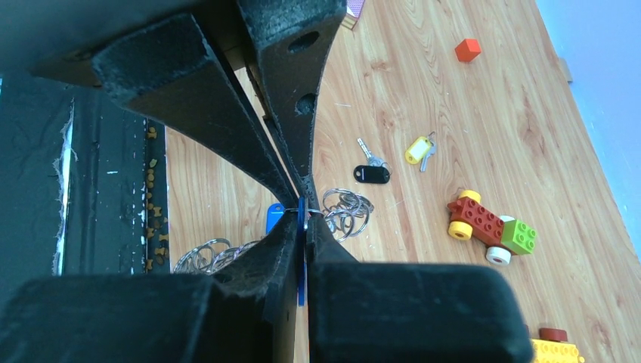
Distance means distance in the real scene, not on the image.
As the crow flies, pixel (393, 63) to pixel (297, 239) is 42 centimetres.
Of pixel (168, 187) and pixel (393, 63), the camera is farther from pixel (393, 63).
The straight-line distance between pixel (564, 91) and pixel (168, 187) is 69 centimetres.
Depth-wise, pixel (564, 91) exceeds pixel (570, 204) by 9 centimetres.
The vector from pixel (360, 100) to pixel (570, 204) has a length of 38 centimetres.
